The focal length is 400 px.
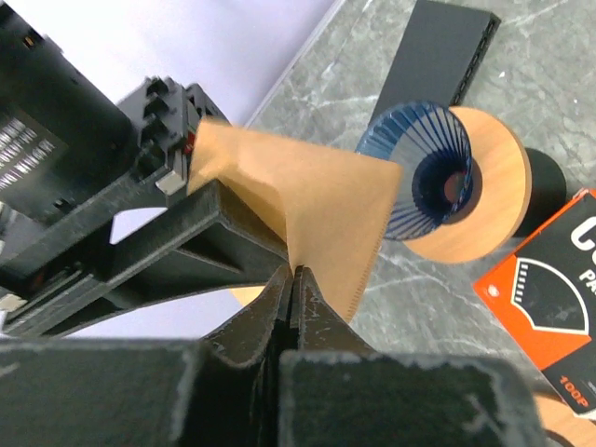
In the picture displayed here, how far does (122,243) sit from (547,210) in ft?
1.174

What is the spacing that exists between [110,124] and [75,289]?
0.063 m

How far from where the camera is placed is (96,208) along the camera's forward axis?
0.473ft

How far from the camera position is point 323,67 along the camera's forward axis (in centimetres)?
62.5

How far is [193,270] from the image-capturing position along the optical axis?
0.583 feet

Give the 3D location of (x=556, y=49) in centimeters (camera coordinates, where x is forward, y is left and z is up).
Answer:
(37.2, -24.7, 16.6)

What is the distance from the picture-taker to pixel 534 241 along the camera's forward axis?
1.103 feet

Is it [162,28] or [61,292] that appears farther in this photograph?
[162,28]

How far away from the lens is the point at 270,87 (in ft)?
2.560

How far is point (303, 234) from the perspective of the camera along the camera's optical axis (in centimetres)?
15.5

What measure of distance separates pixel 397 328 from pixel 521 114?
293 mm

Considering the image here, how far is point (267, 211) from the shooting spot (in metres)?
0.164

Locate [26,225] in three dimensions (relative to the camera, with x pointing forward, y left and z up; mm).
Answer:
(158, 104, -1)

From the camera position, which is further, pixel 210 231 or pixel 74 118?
pixel 210 231

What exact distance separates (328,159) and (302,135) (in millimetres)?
515

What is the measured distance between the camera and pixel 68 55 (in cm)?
60.2

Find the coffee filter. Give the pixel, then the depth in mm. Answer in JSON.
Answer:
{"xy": [320, 199], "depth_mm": 161}

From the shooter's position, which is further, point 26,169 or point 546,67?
point 546,67
